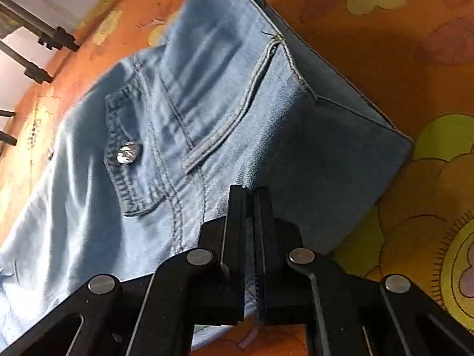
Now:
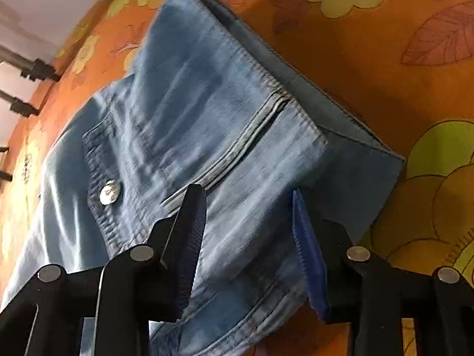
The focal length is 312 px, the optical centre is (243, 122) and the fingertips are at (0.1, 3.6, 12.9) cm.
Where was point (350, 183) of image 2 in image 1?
[361, 157]
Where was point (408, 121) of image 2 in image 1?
[418, 110]
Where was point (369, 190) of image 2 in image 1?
[380, 165]
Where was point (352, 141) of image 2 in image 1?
[368, 120]
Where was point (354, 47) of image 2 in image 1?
[373, 42]
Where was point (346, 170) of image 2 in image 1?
[361, 145]
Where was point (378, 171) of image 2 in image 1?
[388, 150]
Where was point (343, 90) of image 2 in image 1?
[361, 78]
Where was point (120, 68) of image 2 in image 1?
[145, 41]
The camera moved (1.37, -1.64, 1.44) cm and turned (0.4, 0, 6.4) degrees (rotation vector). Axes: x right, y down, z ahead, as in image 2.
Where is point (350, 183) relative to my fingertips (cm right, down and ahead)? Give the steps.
Same point in image 1: (361, 157)
Lens distortion: too large to triangulate
Estimated depth ≈ 13.6 cm
Right of the camera ≈ 4.9 cm
Down from the camera ≈ 2.8 cm
Offset = (right, down, depth) - fingertips = (4.9, 2.8, 13.6) - (0.1, 3.6, 12.9) = (4.8, -0.8, 0.7) cm
Is that point where the fingertips would close? maybe
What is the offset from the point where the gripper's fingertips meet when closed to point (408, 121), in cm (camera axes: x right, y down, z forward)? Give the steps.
Same point in image 1: (418, 110)
Lens distortion: too large to triangulate
Estimated depth ≈ 14.3 cm
Right of the camera ≈ 8.4 cm
Down from the camera ≈ -0.1 cm
Offset = (right, down, depth) - fingertips = (8.4, -0.1, 14.3) - (0.1, 3.6, 12.9) = (8.3, -3.7, 1.4) cm
Is that point where the fingertips would close? no
